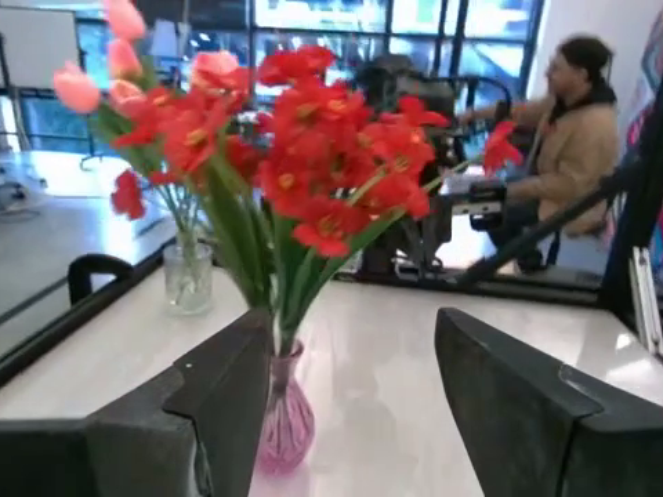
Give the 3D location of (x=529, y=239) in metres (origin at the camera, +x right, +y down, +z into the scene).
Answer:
(0.294, -0.013, 0.677)

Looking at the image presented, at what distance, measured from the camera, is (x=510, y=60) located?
153.52 inches

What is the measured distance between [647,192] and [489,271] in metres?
0.23

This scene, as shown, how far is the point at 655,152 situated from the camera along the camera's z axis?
619 mm

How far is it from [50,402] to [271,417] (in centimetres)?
24.3

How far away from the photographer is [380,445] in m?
0.40

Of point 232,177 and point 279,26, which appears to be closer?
point 232,177

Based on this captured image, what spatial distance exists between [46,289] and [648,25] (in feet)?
14.01

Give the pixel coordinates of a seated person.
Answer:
[564, 131]

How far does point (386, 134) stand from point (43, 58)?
204.77 inches

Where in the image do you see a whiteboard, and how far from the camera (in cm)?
[40,49], 417.5 cm

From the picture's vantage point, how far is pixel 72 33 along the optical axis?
4.31 meters

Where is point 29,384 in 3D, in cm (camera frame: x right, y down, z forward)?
(-31.0, 14.0, 44.1)

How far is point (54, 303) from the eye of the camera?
7.574ft

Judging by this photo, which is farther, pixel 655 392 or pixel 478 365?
pixel 655 392

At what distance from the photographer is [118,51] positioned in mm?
456

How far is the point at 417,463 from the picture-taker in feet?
1.27

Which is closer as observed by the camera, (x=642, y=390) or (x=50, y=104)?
(x=642, y=390)

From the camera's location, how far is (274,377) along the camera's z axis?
0.33 meters
